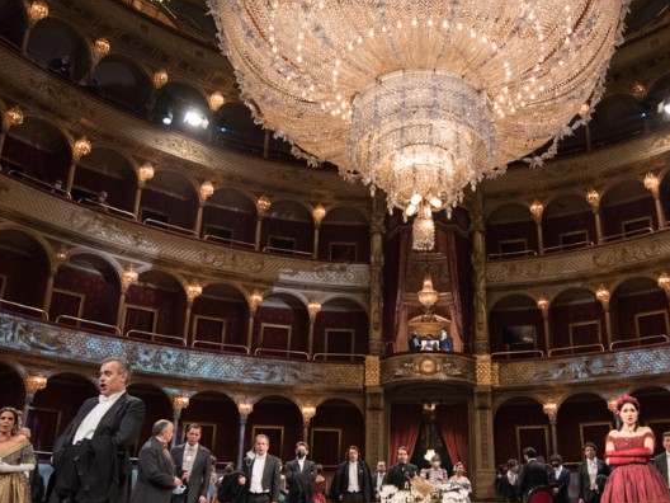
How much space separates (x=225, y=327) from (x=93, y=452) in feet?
59.4

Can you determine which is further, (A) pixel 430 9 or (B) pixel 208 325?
(B) pixel 208 325

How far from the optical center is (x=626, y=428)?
220 inches

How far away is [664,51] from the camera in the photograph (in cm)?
1979

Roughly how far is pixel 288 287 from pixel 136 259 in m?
4.60

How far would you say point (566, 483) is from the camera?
1175 centimetres

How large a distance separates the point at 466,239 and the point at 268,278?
257 inches

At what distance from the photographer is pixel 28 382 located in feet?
56.5

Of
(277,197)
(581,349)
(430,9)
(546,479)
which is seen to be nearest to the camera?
(430,9)

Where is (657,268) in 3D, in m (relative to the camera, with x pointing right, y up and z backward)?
(9.56, -0.52, -18.64)

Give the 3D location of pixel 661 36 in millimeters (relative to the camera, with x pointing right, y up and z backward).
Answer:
(9994, 6487, -19665)

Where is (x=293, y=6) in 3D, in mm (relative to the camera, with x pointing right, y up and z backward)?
(-378, 2639, -7686)

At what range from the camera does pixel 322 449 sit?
21272 millimetres

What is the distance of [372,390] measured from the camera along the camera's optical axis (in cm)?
2039

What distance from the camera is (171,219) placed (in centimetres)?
2241

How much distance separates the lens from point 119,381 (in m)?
4.55

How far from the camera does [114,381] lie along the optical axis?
451 cm

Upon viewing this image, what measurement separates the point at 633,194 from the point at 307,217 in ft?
36.4

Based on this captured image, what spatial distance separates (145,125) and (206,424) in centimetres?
904

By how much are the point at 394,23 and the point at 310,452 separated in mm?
16571

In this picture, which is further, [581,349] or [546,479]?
[581,349]

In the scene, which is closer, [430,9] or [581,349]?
[430,9]

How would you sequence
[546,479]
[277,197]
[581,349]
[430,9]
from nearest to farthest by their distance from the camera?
[430,9] → [546,479] → [581,349] → [277,197]
